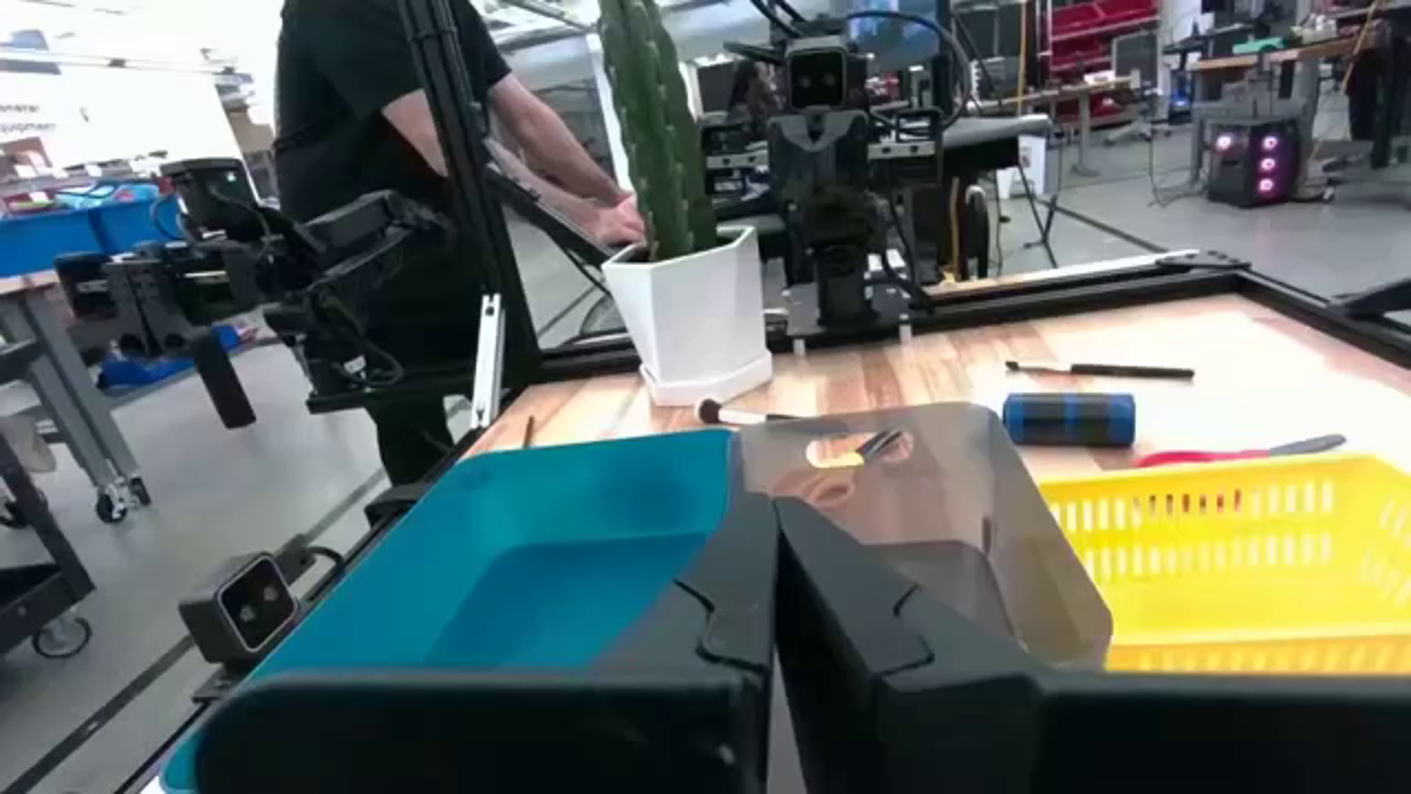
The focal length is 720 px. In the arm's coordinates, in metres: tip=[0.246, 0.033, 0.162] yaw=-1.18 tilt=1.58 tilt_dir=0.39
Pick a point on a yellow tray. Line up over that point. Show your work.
Yellow tray: at (1246, 554)
Going straight down, the gripper lands: below the picture
Error right in the picture ~ 0.213 m
Error up in the picture ~ 0.188 m
Picture right, in the arm's axes = (cos(yaw), sin(yaw)) = (cos(-1.18), sin(-1.18)) = (0.381, -0.925)
Picture up, in the arm's axes = (-sin(yaw), cos(yaw)) = (0.925, 0.381)
Move = error right * picture right + error up * picture up = 0.213 * (0.381, -0.925) + 0.188 * (0.925, 0.381) = (0.255, -0.125) m
Goal = tip + move = (0.246, 0.033) + (0.255, -0.125) = (0.501, -0.092) m
Distance to move = sqrt(0.255**2 + (-0.125)**2) = 0.284 m
Already lined up (within 0.02 m)? 0.284 >= 0.02, so no
